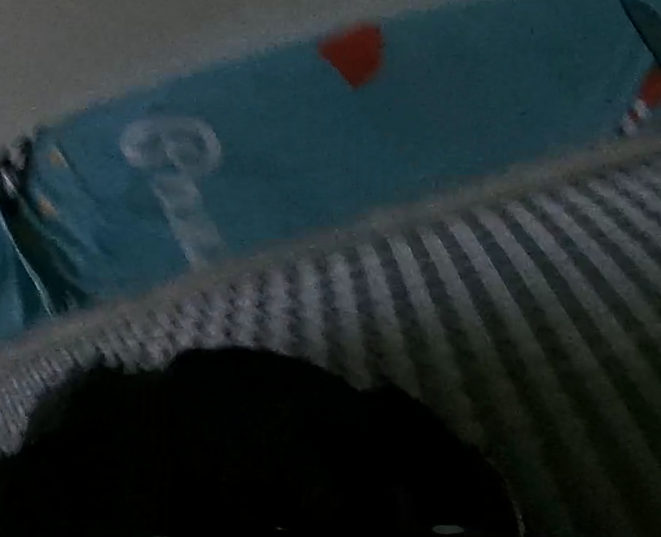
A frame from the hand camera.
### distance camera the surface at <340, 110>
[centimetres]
49.4

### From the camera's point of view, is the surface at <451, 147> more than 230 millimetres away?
yep

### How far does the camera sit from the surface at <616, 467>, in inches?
9.7

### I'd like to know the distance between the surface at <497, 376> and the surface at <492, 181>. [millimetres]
226

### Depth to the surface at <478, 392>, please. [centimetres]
31.6

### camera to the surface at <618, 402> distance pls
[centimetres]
27.8

